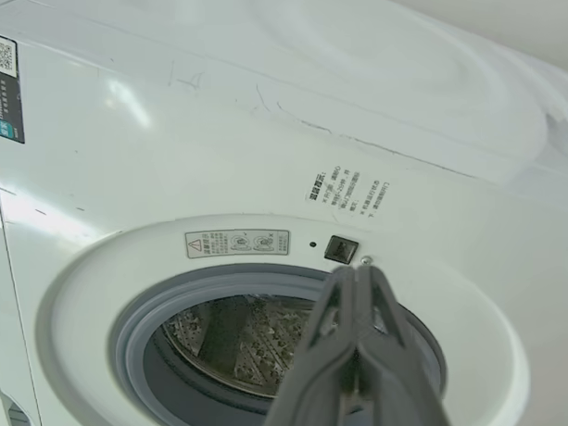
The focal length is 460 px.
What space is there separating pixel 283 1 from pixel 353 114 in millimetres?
239

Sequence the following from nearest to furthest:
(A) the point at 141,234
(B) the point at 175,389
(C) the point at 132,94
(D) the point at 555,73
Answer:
(C) the point at 132,94 < (A) the point at 141,234 < (B) the point at 175,389 < (D) the point at 555,73

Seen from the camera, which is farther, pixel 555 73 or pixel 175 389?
pixel 555 73

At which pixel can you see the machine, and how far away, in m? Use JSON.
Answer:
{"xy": [176, 166], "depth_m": 0.313}

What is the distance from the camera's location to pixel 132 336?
1.487 feet

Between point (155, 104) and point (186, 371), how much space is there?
0.414m

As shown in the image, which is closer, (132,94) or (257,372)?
(132,94)

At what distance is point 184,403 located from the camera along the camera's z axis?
0.566 m

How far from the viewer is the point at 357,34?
47.8 centimetres

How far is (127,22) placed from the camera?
330 mm

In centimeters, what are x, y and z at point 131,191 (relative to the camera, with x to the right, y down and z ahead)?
(-10.2, -1.4, 33.0)

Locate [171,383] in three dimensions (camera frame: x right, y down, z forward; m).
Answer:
(-0.136, 0.207, 0.562)

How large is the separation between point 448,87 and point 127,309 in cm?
36.4

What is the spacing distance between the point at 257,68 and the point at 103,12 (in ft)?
0.345

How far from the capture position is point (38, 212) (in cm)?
35.5

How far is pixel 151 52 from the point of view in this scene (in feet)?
0.999

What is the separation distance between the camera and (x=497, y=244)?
31.3 cm

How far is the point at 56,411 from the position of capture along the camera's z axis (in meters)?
0.529
